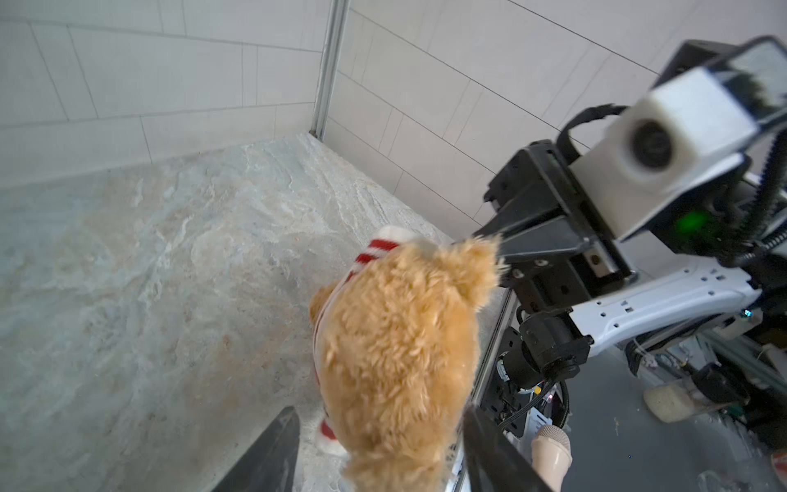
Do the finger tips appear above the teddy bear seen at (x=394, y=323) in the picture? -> No.
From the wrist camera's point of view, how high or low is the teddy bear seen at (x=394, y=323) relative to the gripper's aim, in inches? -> Offset is 0.4 inches up.
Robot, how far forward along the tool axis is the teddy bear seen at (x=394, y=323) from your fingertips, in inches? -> I'd say 1.4 inches.
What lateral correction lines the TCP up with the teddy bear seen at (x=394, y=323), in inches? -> Estimate: 0.3 inches to the right.
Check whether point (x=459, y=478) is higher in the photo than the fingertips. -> No.
